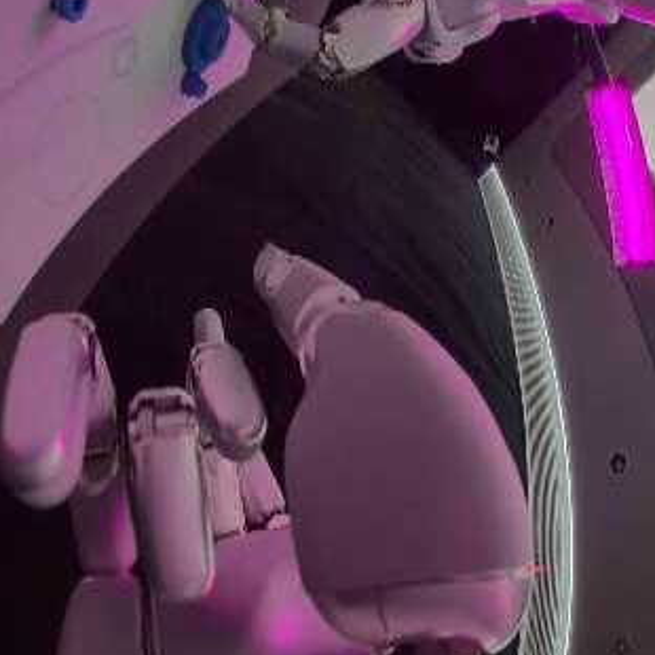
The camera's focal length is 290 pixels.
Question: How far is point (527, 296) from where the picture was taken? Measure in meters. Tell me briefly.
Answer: The distance from the camera to point (527, 296) is 1.460 meters.

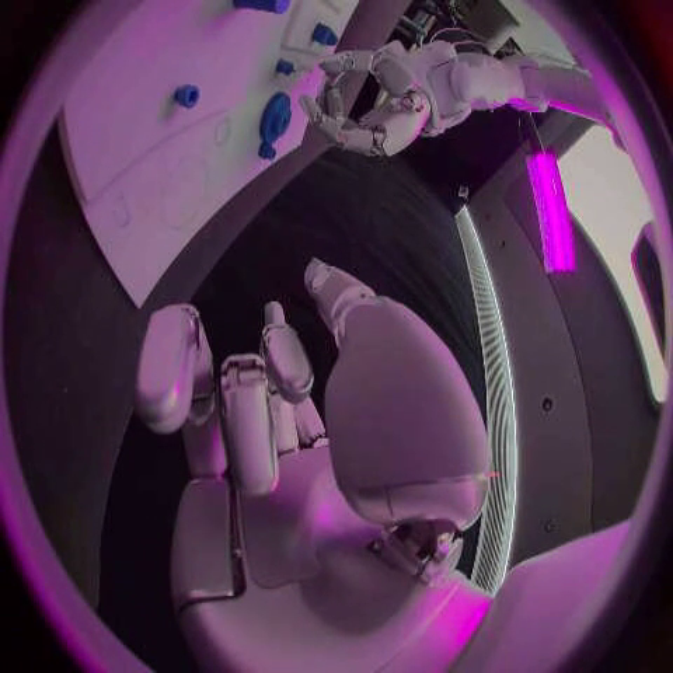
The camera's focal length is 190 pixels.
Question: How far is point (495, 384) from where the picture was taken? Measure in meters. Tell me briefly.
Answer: The distance from the camera to point (495, 384) is 0.998 meters.

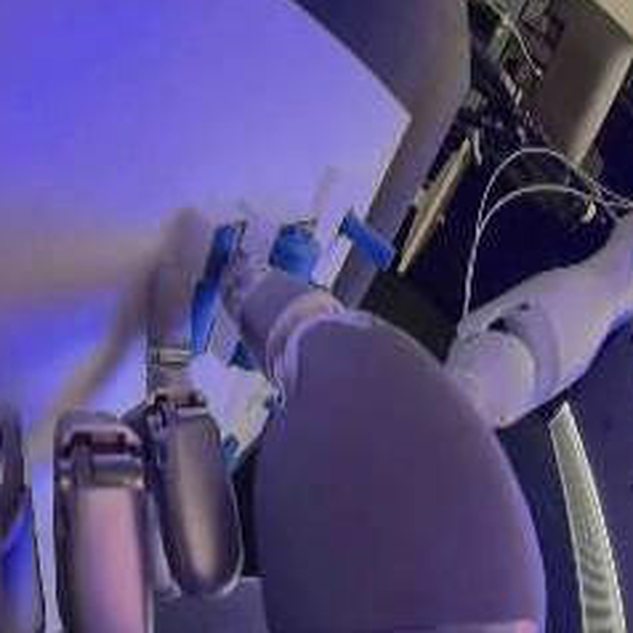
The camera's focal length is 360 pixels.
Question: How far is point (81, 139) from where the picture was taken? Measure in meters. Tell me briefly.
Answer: The distance from the camera to point (81, 139) is 0.071 meters.

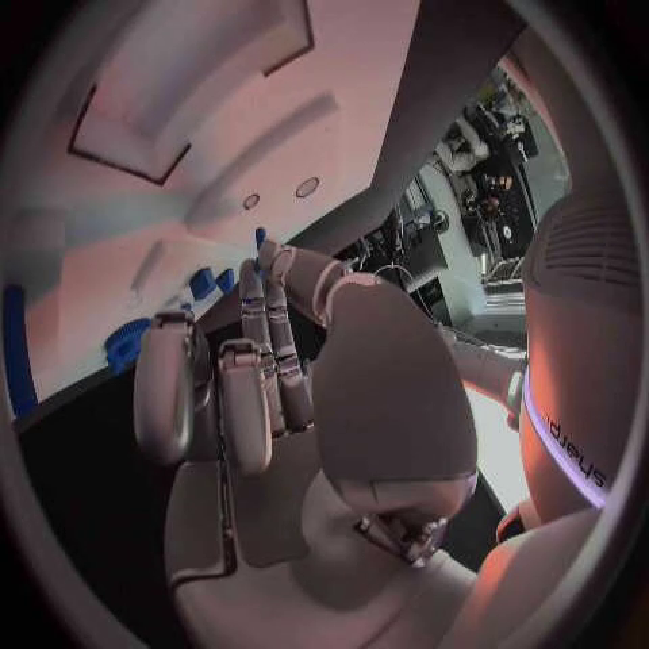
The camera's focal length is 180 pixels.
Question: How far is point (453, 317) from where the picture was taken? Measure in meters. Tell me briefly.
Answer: The distance from the camera to point (453, 317) is 2.603 meters.

